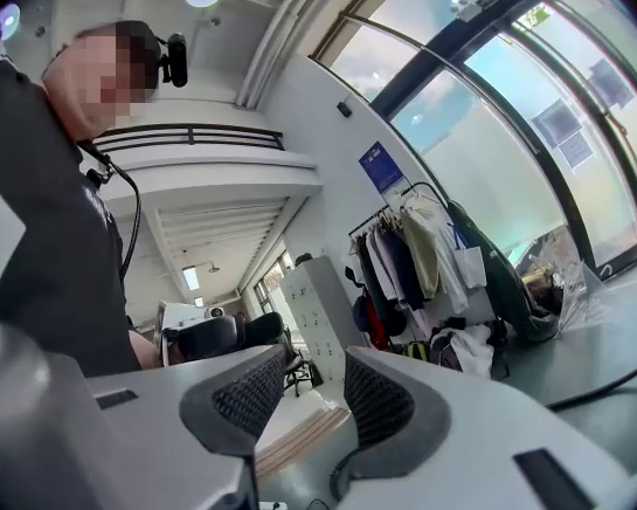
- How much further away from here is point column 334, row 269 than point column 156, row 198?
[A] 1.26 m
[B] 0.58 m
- [A]
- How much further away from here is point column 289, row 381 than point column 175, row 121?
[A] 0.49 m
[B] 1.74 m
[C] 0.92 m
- [C]
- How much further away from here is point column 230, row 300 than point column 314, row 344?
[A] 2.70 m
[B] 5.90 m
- [A]
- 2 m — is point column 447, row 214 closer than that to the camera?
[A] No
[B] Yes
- [B]
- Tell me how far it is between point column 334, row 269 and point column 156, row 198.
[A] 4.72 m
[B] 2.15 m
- [B]
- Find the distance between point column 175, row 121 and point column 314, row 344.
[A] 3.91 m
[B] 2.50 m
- [A]
